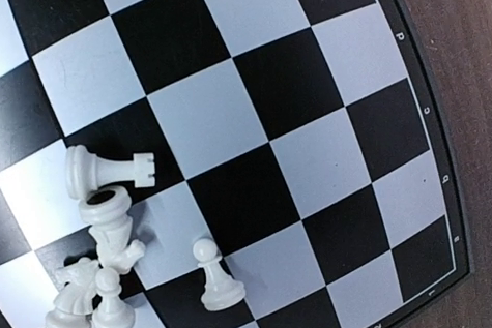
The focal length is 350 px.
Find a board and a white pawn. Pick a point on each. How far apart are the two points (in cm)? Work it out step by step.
Board: at (269, 77), depth ≈ 11.8 cm
White pawn: at (224, 292), depth ≈ 11.3 cm
Difference across the image ≈ 7.5 cm
Depth difference = 11.8 − 11.3 = 0.5 cm
Straight-line distance = √(difference across the image² + depth difference²) = √(7.5² + 0.5²) = 7.5 cm
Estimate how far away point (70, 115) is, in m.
0.11
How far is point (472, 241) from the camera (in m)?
0.16
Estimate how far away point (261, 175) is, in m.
0.12
